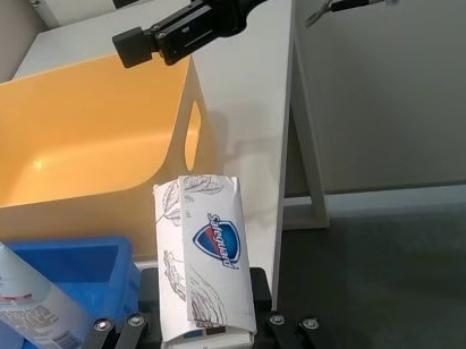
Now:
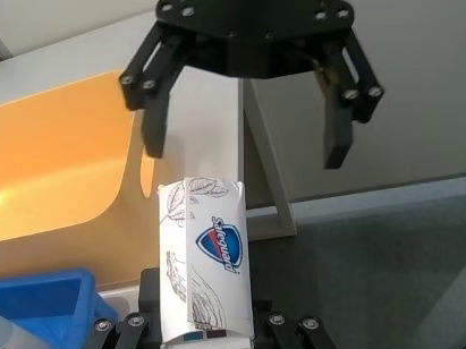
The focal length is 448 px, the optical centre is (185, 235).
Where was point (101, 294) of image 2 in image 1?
[137, 264]
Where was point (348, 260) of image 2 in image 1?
[380, 257]
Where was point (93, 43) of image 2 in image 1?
[141, 16]
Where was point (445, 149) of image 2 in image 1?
out of view
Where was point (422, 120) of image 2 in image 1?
out of view
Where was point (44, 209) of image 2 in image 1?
[83, 177]
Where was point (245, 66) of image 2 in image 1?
moved
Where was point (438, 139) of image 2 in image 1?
out of view
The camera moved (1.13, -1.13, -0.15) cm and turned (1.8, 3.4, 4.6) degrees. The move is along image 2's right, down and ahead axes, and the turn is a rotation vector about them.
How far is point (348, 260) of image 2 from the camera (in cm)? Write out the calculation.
Match in image 1: (380, 257)
Lens distortion: small
Without the rotation = (380, 257) rotated by (-1.8, -3.4, -4.6) degrees = (351, 256)
Shift in y = 256 - 260 = -4 px, too small to triangulate
Depth: about 136.0 cm
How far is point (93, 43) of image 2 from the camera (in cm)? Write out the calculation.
Match in image 1: (141, 16)
Lens distortion: small
Without the rotation = (141, 16) rotated by (-1.8, -3.4, -4.6) degrees = (98, 37)
Shift in y = 37 - 43 = -6 px, too small to triangulate
Depth: about 89.7 cm
